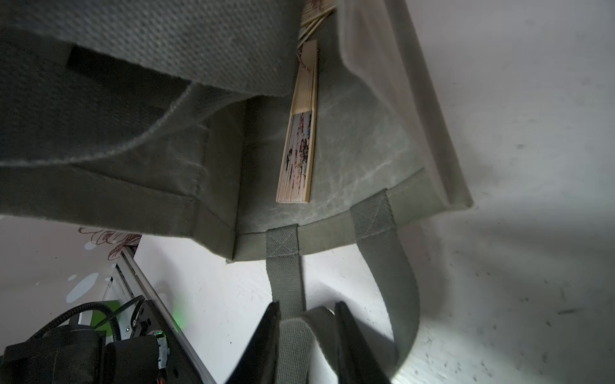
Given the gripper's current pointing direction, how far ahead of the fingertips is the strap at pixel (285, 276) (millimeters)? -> I'd say 99 mm.
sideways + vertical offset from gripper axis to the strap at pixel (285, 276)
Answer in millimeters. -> The gripper should go 21 mm to the left and 85 mm down.
